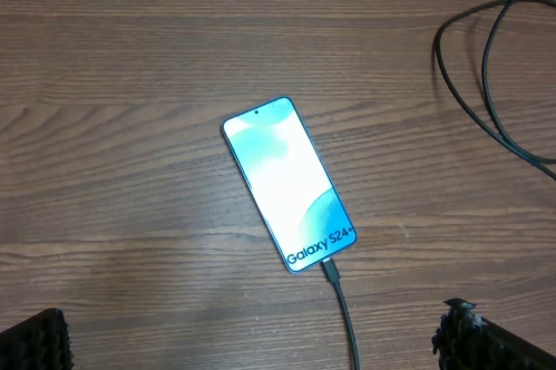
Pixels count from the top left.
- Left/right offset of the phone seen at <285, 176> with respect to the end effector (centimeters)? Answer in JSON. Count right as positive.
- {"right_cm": 4.0}
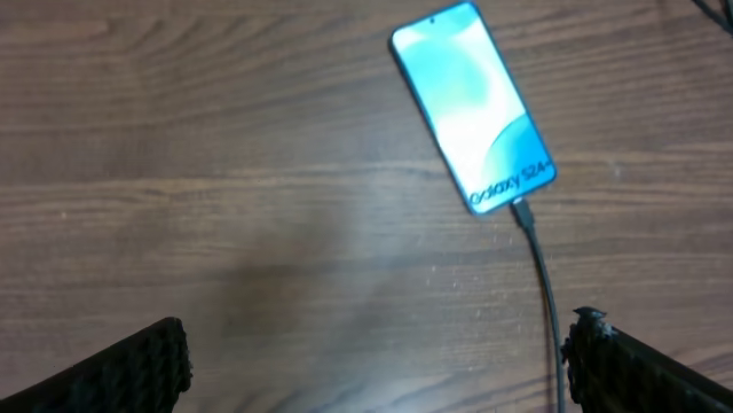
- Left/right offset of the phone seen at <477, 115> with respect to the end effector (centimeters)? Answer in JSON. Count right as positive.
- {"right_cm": 8.5}
